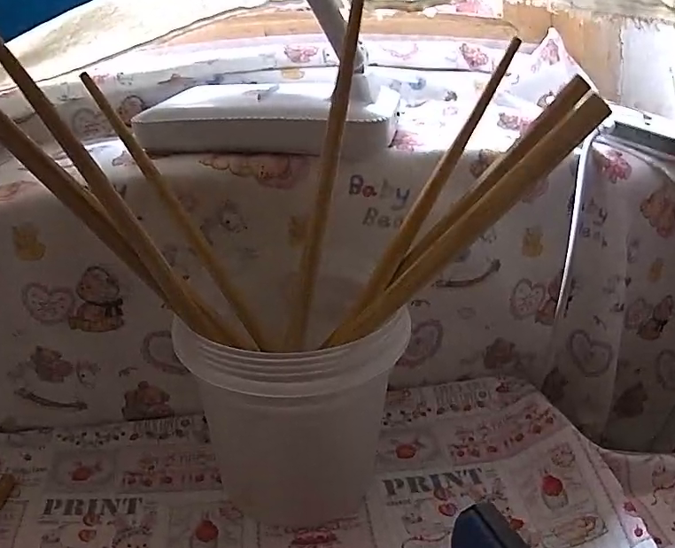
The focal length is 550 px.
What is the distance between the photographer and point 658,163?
0.282 metres

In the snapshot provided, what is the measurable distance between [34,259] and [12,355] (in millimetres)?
62

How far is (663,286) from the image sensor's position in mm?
333

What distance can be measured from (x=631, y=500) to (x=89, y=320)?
0.985ft

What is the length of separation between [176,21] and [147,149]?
10.5 cm

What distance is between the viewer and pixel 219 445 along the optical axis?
22.6 centimetres

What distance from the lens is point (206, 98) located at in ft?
0.892

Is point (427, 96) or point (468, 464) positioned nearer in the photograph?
point (468, 464)

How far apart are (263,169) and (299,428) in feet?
0.386

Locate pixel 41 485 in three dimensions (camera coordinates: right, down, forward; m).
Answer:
(-0.156, 0.111, 0.242)

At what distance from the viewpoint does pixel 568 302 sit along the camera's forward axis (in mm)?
321

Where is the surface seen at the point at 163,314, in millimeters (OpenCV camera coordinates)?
(-88, 20, 265)

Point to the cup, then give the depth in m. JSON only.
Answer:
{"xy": [290, 435], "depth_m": 0.199}

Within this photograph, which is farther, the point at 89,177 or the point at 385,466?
the point at 385,466

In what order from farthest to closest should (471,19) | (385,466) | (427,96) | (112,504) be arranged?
1. (471,19)
2. (427,96)
3. (385,466)
4. (112,504)

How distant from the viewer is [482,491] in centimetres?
25.3

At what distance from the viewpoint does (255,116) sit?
244 mm

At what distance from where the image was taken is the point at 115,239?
0.170 metres
